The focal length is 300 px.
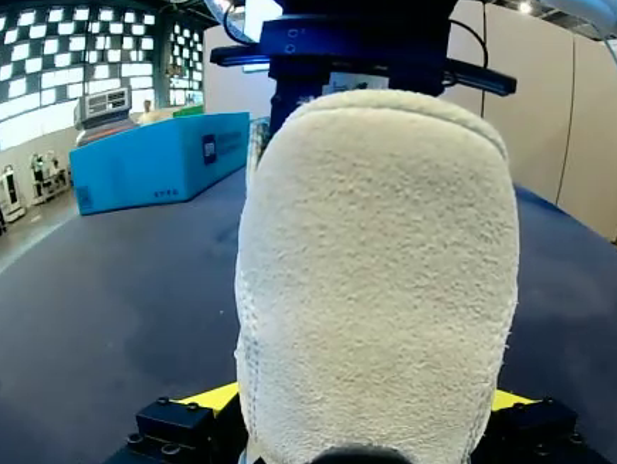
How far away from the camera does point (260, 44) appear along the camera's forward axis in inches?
4.53

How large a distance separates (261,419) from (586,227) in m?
0.505

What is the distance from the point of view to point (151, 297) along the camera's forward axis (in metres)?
0.218

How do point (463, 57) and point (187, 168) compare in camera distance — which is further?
point (463, 57)

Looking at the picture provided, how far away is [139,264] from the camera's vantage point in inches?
10.79

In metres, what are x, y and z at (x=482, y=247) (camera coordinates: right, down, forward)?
(0.032, 0.002, 0.049)

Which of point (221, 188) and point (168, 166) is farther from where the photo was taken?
point (221, 188)

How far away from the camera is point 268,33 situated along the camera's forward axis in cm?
11.1

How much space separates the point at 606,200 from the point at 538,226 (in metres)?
2.711

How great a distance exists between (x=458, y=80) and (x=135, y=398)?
0.738 ft

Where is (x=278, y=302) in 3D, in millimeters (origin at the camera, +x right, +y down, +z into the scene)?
(-6, 13, 57)

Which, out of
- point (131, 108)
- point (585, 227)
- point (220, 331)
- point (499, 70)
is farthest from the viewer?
point (131, 108)

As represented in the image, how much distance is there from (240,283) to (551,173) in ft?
8.741

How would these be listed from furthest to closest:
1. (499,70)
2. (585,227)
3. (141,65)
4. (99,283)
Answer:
(141,65) > (499,70) > (585,227) > (99,283)

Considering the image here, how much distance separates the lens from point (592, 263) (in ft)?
0.718

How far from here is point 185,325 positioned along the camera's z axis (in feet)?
0.603

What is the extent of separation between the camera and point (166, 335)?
17.4cm

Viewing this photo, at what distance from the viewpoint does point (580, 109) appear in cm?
151.3

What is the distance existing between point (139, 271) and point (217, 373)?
16.9cm

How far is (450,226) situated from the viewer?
0.050 m

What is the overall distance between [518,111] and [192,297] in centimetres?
242.9

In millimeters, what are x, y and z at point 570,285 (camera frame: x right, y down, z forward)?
(230, 40, 187)

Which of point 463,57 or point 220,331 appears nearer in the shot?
point 220,331
